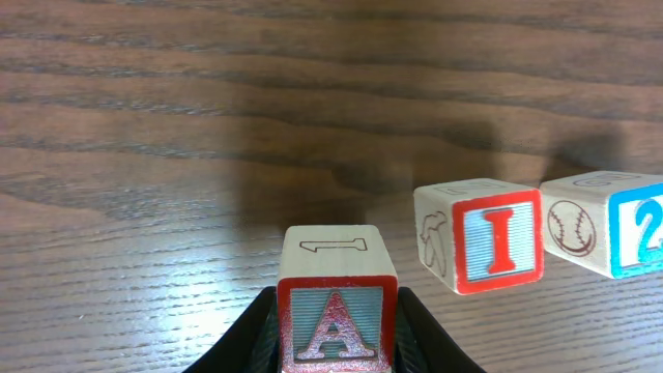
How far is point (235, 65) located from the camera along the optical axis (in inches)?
4.46

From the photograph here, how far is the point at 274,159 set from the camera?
0.390ft

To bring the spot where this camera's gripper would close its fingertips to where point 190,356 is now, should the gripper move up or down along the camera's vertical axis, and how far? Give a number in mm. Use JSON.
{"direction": "down", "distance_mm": 29}

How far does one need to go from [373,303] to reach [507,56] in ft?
0.348

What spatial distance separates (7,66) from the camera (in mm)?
104

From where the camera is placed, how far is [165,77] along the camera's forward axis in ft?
0.364

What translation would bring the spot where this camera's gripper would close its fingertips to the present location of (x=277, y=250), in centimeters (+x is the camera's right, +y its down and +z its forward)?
(-2.0, -1.1, 2.8)

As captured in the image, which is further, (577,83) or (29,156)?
(577,83)

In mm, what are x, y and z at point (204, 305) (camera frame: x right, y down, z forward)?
(-47, 43, 122)

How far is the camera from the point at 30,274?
0.113 metres

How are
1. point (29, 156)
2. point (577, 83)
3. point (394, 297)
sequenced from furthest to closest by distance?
point (577, 83) > point (29, 156) > point (394, 297)

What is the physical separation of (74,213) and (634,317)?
231 mm

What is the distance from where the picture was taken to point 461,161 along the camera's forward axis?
0.129 meters

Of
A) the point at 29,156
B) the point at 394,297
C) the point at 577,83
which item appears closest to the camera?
the point at 394,297

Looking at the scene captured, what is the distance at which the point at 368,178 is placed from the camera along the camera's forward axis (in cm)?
12.5

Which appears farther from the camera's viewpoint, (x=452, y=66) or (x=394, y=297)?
(x=452, y=66)

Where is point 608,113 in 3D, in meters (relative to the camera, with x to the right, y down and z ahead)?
(0.111, -0.030, 0.135)

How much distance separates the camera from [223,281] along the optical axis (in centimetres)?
12.2

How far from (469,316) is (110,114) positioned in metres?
0.154

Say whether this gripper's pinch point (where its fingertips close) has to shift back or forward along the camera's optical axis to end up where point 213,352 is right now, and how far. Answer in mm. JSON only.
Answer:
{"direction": "back", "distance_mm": 35}

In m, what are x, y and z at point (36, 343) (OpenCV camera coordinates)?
(-0.103, 0.054, 0.116)

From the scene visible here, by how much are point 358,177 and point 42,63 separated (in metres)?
0.109

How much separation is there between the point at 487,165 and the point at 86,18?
14.7cm

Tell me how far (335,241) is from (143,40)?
0.090m

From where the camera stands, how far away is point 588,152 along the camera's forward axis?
13.5 centimetres

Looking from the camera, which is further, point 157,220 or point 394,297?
point 157,220

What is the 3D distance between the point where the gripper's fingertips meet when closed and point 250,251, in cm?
4.1
